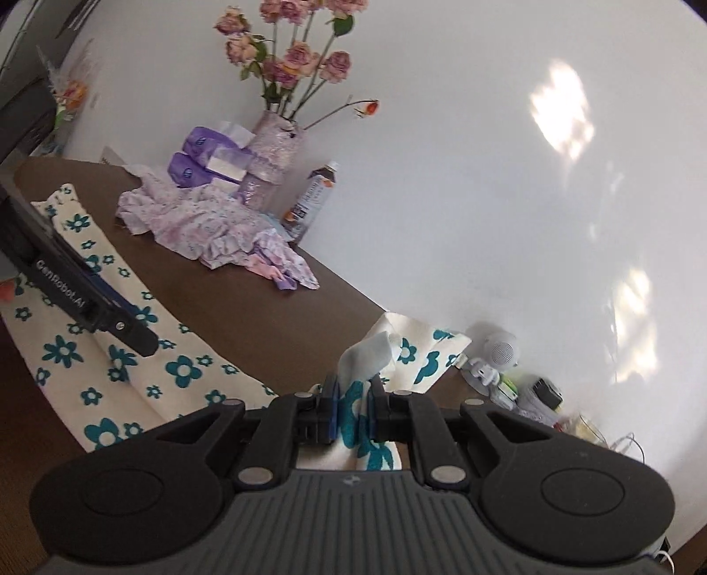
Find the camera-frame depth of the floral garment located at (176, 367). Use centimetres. 21.9 cm.
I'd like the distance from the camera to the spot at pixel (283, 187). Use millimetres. 760 mm.
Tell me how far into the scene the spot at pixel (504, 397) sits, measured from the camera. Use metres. 0.614 m.
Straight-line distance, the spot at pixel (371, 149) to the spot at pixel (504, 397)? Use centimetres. 61.2 cm.
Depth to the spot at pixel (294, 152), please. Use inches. 27.3 in.
